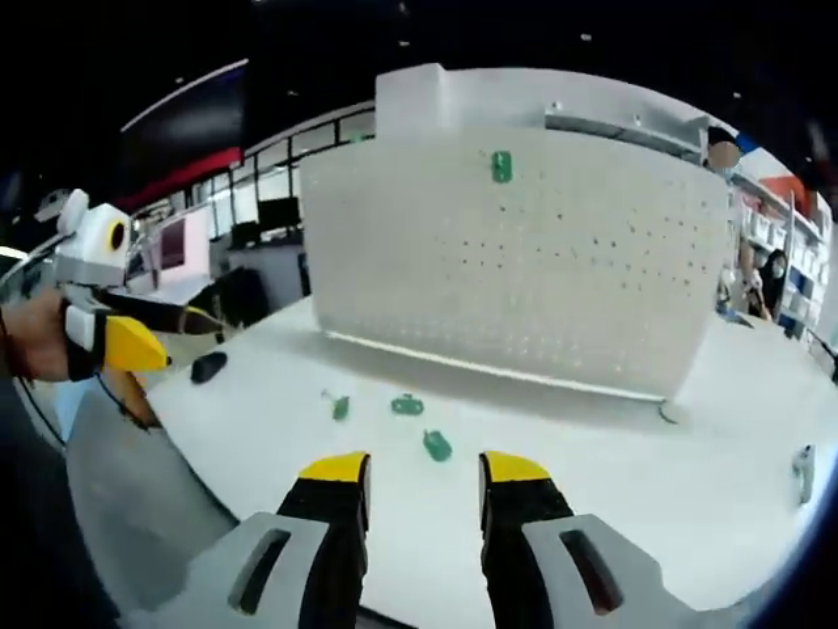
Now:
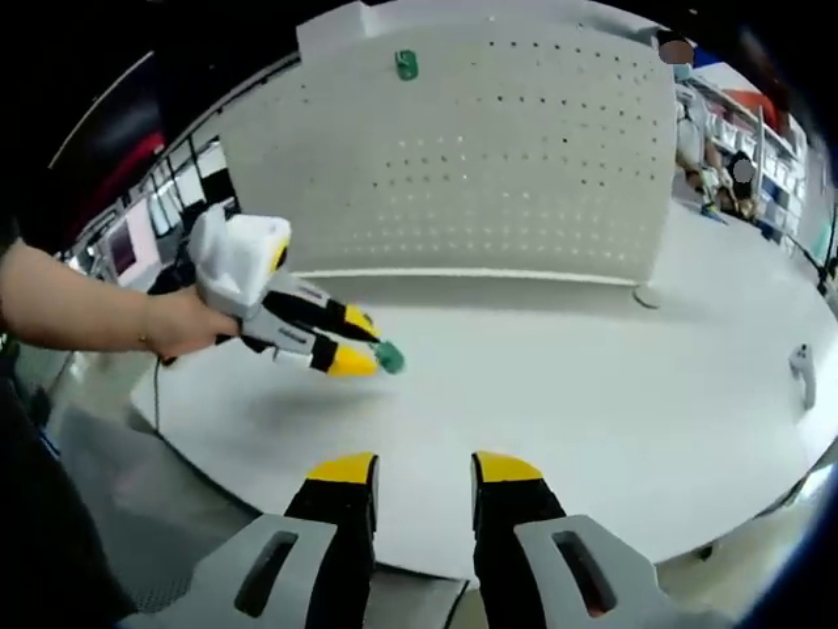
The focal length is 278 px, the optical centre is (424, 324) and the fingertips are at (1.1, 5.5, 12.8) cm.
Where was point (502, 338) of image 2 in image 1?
[528, 440]
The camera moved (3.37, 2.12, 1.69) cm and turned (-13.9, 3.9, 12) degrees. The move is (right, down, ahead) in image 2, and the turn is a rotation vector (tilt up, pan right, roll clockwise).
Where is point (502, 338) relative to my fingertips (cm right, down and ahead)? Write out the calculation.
In image 1: (528, 440)
Lens distortion: too large to triangulate
Estimated depth ≈ 30.8 cm
Right of the camera ≈ 8.9 cm
Down from the camera ≈ 1.6 cm
Offset = (right, down, depth) - fingertips = (8.9, 1.6, 30.8) - (1.1, 5.5, 12.8) = (7.8, -3.9, 18.0) cm
Would closing now pinch that exact spot? no
